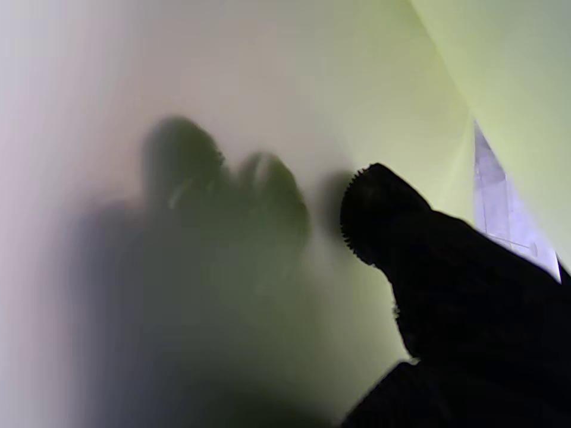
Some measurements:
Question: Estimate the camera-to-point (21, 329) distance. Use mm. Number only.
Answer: 54

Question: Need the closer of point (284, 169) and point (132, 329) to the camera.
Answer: point (132, 329)

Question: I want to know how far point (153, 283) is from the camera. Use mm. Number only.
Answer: 67

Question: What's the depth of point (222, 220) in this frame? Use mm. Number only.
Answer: 77

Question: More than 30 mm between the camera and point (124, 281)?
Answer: Yep.

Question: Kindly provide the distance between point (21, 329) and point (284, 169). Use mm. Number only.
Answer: 64

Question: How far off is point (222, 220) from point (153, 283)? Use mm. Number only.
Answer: 20

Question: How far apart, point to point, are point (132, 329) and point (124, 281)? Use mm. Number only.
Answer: 10

